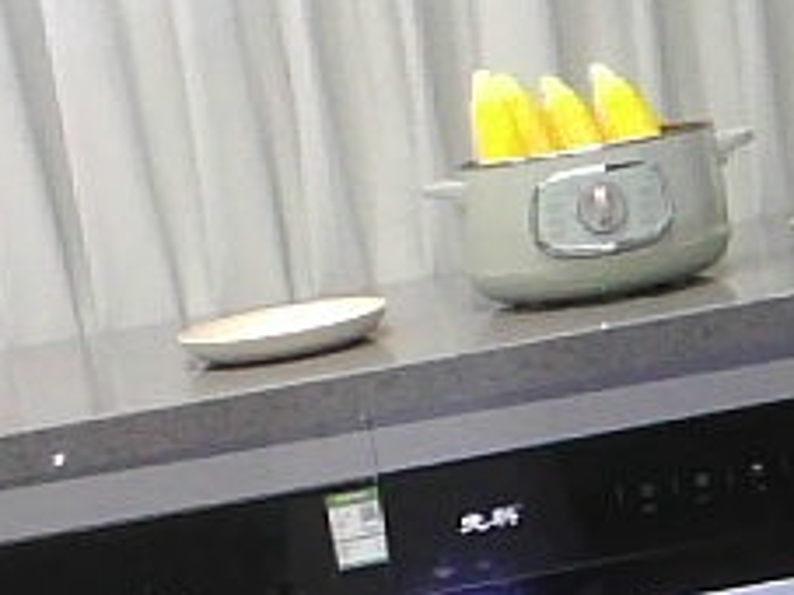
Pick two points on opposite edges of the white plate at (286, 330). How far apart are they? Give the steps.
Actual size ≈ 17.2 cm
Endpoints: (188, 348), (377, 314)
Size in the image = √((377 − 188)² + (348 − 314)²) = 192 px
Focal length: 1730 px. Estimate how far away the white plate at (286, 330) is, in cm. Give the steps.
Distance from the camera = focal length × actual size ÷ size in the image = 1730 × 17.2 ÷ 192 = 155.0 cm
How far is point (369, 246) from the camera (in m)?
2.025
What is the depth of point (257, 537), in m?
1.443
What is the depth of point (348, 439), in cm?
142.7
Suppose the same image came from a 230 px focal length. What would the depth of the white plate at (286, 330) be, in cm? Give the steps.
Distance from the camera = focal length × actual size ÷ size in the image = 230 × 17.2 ÷ 192 = 20.6 cm
